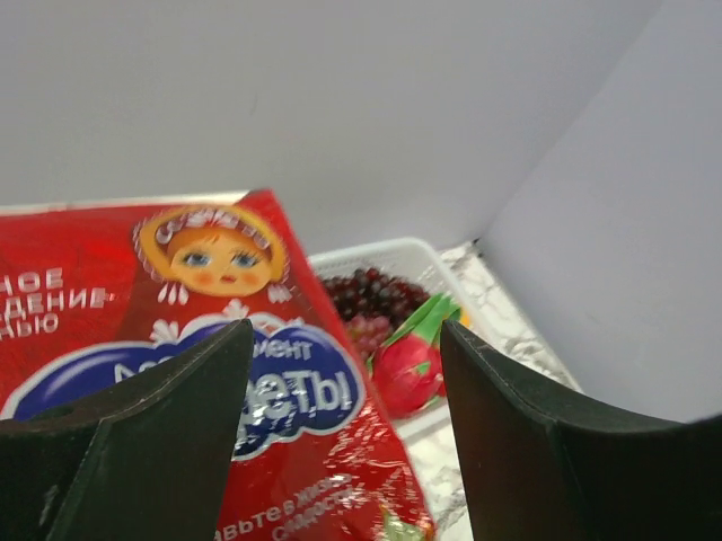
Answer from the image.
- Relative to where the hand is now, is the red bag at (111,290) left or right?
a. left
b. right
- a
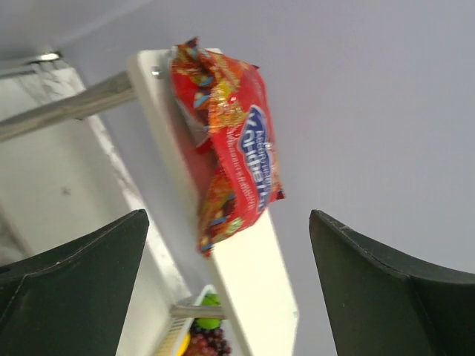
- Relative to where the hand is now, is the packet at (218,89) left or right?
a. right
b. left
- b
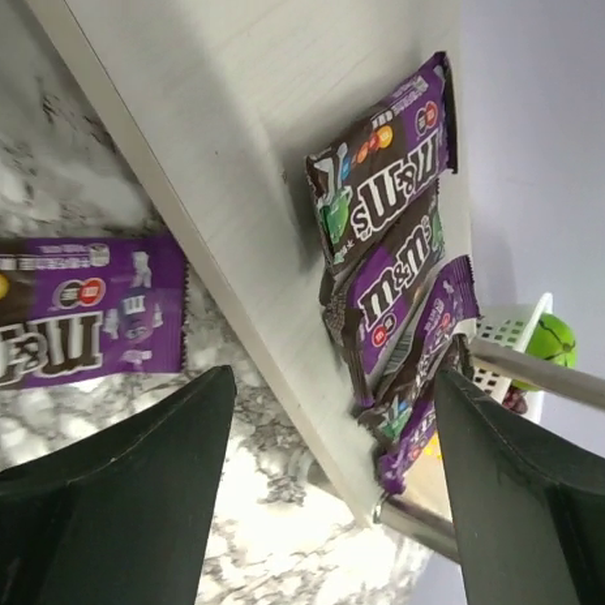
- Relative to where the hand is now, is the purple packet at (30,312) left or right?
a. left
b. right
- a
